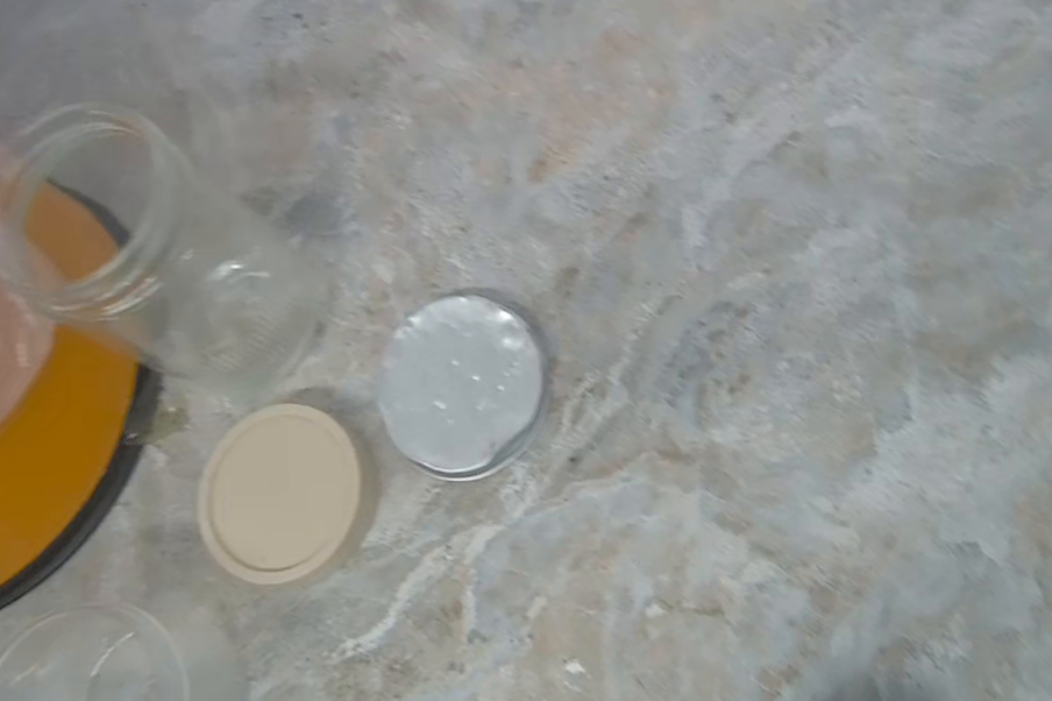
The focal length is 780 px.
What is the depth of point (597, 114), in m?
0.423
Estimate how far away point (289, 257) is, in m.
0.386
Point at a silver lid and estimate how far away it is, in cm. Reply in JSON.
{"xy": [463, 362], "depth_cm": 38.3}
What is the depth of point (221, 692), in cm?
36.3
